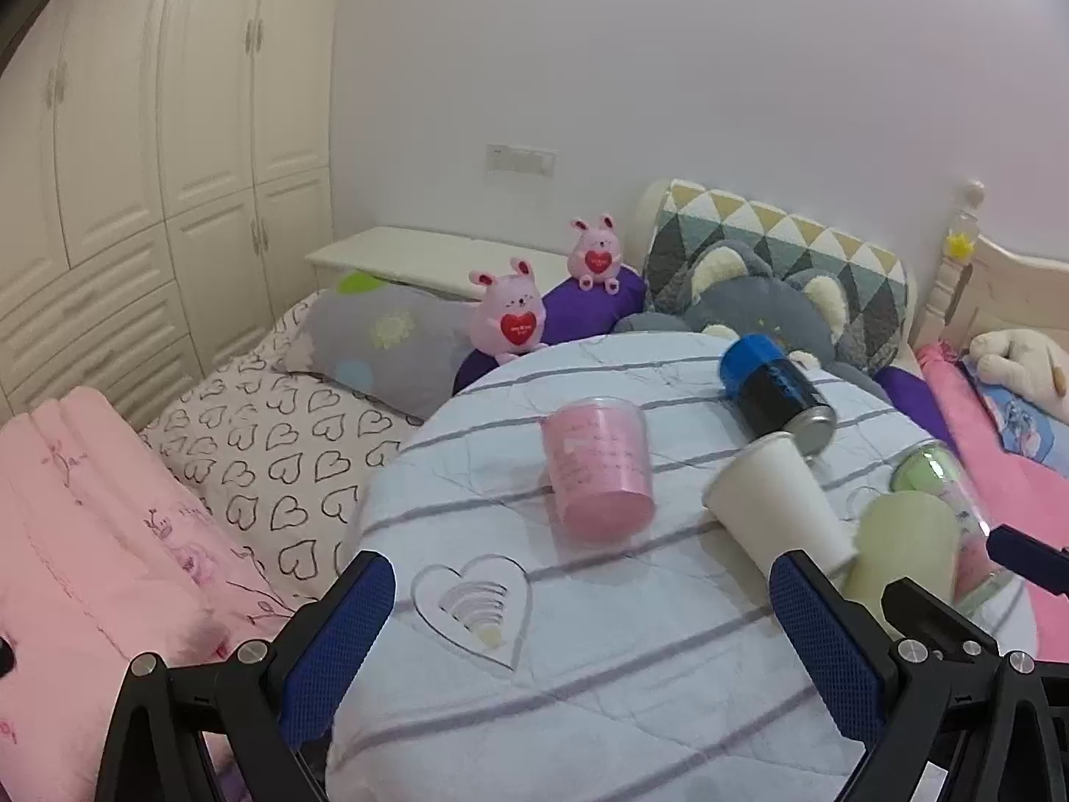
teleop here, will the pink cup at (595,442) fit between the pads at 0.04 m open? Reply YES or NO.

NO

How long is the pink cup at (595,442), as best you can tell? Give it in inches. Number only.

3.3

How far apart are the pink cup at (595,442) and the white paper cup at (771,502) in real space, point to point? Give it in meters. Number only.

0.106

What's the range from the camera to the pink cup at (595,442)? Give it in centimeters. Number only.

25.6

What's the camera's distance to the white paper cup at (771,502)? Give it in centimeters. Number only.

23.7

